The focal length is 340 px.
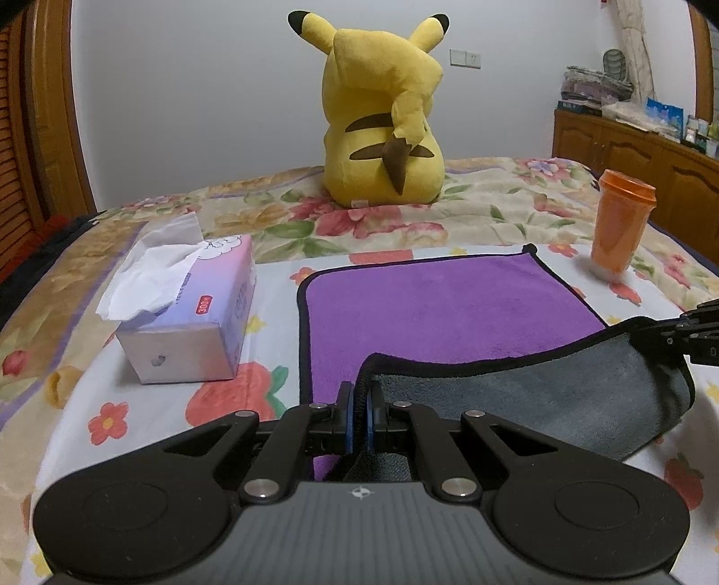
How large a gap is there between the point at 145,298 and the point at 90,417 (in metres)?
0.114

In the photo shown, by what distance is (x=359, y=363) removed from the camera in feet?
0.801

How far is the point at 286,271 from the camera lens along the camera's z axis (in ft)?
1.207

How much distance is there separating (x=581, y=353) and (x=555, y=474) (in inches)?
7.51

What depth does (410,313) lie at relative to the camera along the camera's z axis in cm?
29.3

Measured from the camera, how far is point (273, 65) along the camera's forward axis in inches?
44.67

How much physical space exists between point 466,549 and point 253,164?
63.72 inches

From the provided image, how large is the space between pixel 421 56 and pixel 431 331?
18.76 inches

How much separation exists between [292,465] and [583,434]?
0.608 ft

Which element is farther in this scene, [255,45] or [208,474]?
[255,45]

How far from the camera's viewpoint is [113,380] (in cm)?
22.8

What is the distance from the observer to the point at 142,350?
0.686ft

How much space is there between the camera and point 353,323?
0.932 feet

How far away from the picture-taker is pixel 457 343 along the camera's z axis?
0.259 metres

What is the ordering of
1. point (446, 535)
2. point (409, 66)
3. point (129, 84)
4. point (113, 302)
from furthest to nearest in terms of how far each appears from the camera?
point (129, 84) > point (409, 66) > point (113, 302) > point (446, 535)

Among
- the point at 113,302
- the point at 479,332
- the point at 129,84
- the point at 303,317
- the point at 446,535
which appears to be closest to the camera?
the point at 446,535

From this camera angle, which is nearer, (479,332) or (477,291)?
(479,332)

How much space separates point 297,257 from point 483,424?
39.1 cm

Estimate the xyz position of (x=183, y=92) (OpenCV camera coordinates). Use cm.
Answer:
(-81.3, -99.0, 110.1)

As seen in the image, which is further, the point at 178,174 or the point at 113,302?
the point at 178,174

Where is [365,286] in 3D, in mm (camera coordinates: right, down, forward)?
(1, -25, 330)

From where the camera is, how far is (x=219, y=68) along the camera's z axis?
3.549 feet

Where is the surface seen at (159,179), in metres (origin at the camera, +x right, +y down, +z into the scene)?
(-0.995, -0.643, 1.317)
